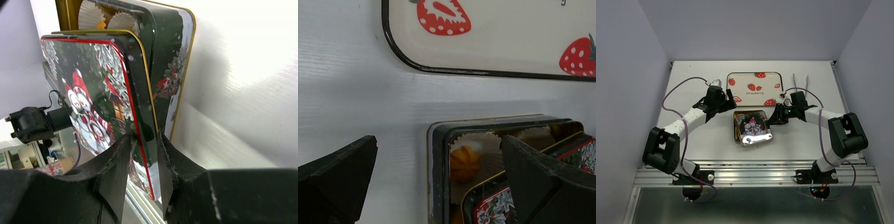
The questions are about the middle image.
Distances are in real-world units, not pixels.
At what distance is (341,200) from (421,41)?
16.6 cm

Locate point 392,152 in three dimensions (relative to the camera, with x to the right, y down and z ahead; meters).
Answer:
(-0.054, 0.040, 0.229)

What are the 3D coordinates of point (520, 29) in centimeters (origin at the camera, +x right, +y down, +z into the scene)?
(8.5, -9.7, 26.8)

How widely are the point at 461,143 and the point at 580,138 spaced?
5.38 inches

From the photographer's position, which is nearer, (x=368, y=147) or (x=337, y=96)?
(x=368, y=147)

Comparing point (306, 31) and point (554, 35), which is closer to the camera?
point (306, 31)

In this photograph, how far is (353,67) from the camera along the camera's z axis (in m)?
0.206

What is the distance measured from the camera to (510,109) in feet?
0.919

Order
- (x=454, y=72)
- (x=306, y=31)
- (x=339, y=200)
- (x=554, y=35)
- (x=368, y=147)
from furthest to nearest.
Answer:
(x=554, y=35), (x=454, y=72), (x=306, y=31), (x=368, y=147), (x=339, y=200)

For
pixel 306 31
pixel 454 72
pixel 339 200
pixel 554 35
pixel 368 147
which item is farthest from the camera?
pixel 554 35

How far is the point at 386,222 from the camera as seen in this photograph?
235mm

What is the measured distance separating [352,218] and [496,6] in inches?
9.52

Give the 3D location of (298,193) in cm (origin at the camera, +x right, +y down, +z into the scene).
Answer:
(-4.7, 2.6, 7.1)

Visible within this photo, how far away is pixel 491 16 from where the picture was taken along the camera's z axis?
0.251 m

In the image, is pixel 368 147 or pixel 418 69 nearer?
pixel 368 147

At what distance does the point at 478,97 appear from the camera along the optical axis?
0.260m

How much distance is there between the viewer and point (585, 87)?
32.7 cm

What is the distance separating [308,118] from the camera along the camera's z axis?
196 millimetres

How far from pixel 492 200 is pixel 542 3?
23.6 cm

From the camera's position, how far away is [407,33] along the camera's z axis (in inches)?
8.58

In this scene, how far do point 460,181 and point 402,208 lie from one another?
0.270 ft

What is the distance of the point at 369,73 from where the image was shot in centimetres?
21.2

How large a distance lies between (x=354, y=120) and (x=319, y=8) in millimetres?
98
